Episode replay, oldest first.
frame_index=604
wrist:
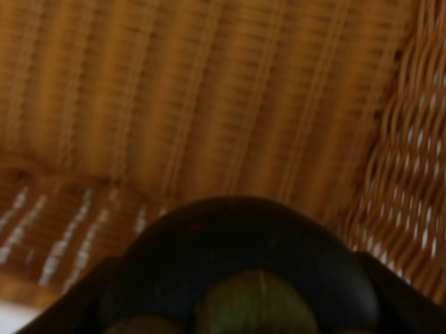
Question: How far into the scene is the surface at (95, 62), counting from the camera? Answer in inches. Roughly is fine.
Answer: The surface at (95, 62) sits about 8 in away.

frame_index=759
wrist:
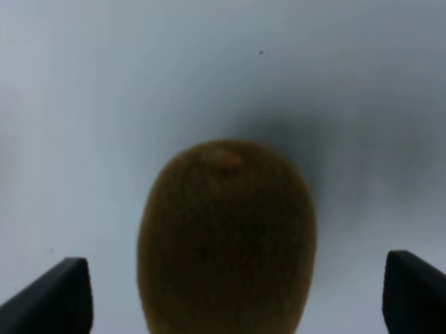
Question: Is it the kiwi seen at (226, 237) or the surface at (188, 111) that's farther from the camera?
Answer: The surface at (188, 111) is further.

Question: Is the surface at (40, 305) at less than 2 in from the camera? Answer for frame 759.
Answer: Nope

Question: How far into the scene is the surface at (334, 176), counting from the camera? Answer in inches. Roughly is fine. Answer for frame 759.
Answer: I'd estimate 6 in.

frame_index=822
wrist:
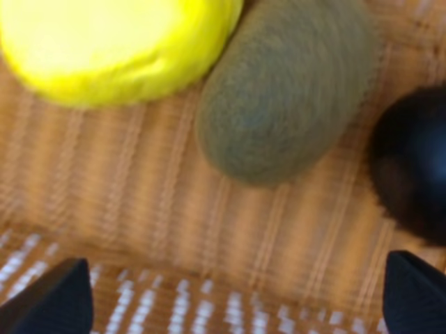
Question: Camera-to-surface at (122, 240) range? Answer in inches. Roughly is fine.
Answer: It's roughly 8 in from the lens.

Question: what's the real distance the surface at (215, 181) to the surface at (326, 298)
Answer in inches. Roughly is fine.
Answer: My estimate is 3 in.

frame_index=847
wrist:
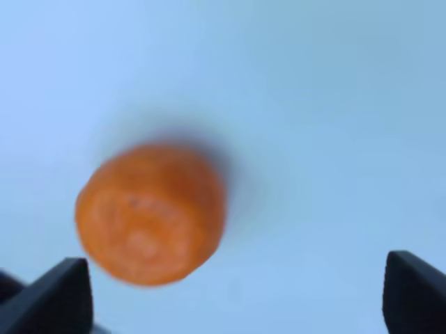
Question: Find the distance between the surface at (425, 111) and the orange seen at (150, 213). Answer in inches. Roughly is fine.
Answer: About 6 in apart.

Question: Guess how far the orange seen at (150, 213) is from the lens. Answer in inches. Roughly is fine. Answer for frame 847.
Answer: The camera is 7 in from the orange seen at (150, 213).

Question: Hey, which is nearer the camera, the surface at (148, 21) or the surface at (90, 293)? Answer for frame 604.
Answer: The surface at (90, 293) sits closer.

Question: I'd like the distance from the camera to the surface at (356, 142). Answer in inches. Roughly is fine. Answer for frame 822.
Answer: It's about 8 in away.

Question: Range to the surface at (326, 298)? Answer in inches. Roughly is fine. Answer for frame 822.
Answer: I'd estimate 8 in.

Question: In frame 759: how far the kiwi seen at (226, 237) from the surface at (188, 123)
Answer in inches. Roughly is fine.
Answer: 2 in or so.

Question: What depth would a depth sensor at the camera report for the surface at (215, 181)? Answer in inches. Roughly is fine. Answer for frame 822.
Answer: Its depth is about 8 in.

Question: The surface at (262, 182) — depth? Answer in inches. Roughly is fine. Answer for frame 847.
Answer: 9 in or so.

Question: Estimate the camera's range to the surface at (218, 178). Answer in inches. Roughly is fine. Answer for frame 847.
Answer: Its depth is about 9 in.

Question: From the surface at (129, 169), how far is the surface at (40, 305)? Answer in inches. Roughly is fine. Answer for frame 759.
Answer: Approximately 3 in.

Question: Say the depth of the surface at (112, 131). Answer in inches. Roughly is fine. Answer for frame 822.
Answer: Close to 8 in.

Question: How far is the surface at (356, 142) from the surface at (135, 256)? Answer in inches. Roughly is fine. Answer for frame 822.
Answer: Around 5 in, point to point.

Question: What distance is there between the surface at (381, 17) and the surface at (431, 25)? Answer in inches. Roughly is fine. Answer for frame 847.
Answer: They're about 1 in apart.

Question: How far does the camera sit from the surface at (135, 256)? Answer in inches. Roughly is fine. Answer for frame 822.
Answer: 8 in or so.

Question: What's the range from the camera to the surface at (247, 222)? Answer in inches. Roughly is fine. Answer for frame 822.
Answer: Maybe 8 in.

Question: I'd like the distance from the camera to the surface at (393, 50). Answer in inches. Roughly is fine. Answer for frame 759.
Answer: 5 in, roughly.

